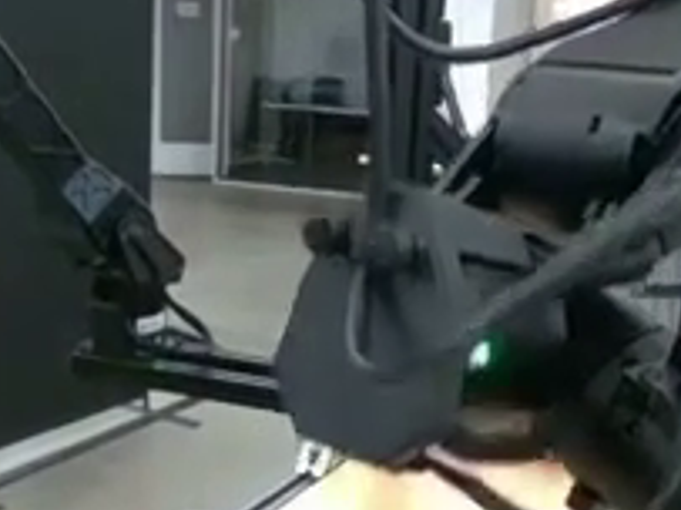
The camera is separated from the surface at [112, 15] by 315cm.
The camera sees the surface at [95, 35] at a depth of 311cm.
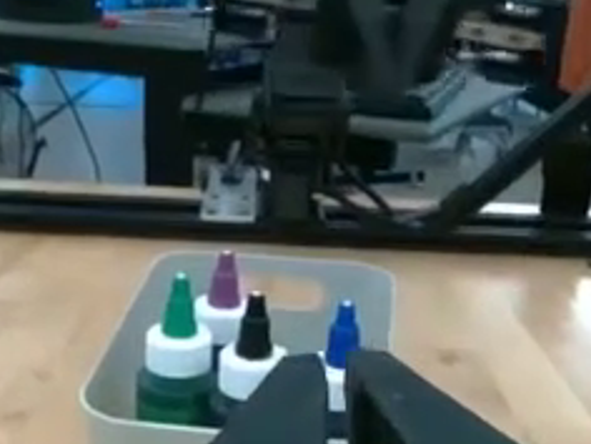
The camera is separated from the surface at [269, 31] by 45cm.
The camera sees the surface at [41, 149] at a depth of 342cm.
